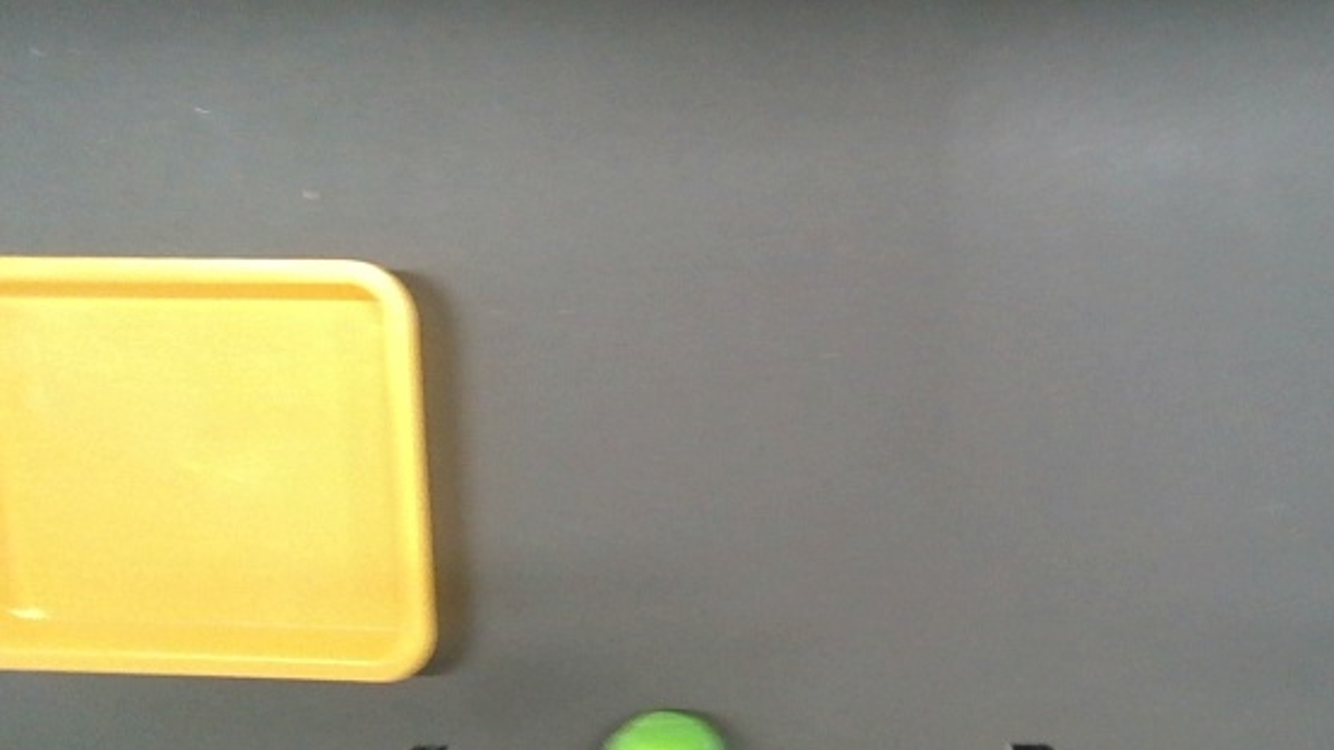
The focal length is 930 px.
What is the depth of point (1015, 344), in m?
0.564
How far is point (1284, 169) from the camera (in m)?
0.539
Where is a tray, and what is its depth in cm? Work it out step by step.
Pixel: (217, 460)
Opposite edges: (217, 260), (217, 674)
Apparent size = 674 - 260 = 414 px
True size ~ 26.6 cm
Distance = focal length * true size / apparent size = 930 * 26.6 / 414 = 59.8 cm
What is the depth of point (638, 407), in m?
0.582
